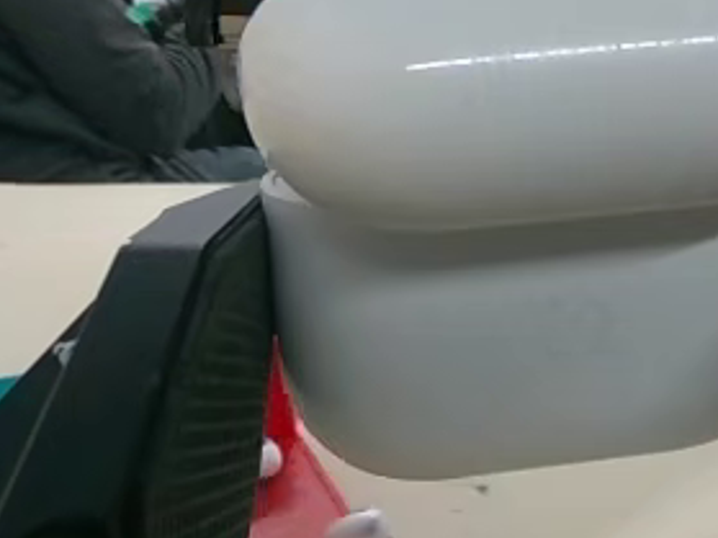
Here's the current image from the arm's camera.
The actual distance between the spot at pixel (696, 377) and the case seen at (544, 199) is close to 1 inch.
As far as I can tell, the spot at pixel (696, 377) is 4 inches from the camera.
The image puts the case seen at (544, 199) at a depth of 3 inches.
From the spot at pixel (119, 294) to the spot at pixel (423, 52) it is 1 inch.
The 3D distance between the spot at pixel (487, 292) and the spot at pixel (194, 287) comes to 1 inch.
